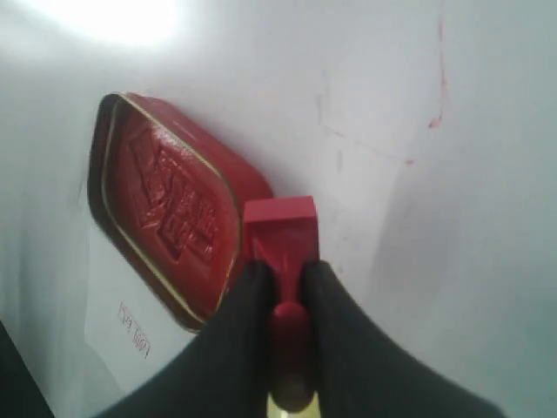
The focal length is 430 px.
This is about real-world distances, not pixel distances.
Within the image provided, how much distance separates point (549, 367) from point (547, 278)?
2.6 centimetres

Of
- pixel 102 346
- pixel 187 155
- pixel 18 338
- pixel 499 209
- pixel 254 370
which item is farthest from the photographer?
pixel 18 338

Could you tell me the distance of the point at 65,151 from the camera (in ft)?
1.140

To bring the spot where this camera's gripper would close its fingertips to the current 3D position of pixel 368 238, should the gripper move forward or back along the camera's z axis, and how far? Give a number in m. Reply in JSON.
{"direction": "forward", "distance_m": 0.041}

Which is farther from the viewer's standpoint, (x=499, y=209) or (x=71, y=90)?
(x=71, y=90)

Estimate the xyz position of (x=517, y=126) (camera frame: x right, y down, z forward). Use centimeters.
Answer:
(7.0, -1.8, 12.7)

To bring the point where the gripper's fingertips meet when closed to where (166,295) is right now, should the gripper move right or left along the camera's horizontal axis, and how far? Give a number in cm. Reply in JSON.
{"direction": "left", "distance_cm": 5.9}

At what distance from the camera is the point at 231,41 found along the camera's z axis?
0.207 m

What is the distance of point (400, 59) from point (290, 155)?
6.0 cm

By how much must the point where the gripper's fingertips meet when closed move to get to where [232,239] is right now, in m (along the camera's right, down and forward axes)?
(-0.022, -0.011, 0.074)

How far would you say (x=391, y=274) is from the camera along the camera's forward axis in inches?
6.13

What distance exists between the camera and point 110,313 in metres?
0.306

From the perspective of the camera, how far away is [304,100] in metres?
0.179

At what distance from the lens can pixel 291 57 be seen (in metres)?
0.182

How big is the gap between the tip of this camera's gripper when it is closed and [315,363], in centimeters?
2.7

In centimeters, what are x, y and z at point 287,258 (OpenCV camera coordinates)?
(0.3, 1.7, 10.8)

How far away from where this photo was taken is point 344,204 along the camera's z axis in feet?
0.550

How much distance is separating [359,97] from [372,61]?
0.014 m

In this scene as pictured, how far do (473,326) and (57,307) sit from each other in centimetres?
35.2

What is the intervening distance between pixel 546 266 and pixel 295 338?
0.256 feet

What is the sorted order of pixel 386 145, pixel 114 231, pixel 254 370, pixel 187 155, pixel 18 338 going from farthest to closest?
1. pixel 18 338
2. pixel 114 231
3. pixel 187 155
4. pixel 386 145
5. pixel 254 370

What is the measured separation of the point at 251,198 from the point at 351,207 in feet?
0.143

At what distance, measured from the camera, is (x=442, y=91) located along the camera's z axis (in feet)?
0.461

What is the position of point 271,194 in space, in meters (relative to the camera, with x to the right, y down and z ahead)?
(-0.003, 0.003, 0.191)

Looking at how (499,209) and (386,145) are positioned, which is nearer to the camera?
(499,209)

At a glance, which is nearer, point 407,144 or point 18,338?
point 407,144

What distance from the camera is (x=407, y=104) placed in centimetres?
14.8
